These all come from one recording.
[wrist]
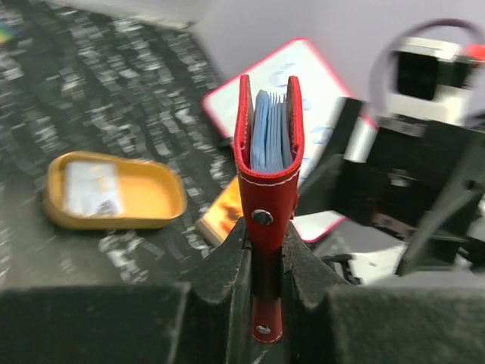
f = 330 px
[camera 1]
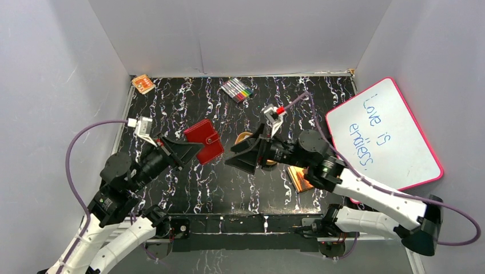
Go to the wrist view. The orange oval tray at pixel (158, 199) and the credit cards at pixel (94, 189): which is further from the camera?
orange oval tray
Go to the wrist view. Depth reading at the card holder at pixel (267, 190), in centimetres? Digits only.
9.5
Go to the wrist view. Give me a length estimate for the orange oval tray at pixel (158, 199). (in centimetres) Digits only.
19.9
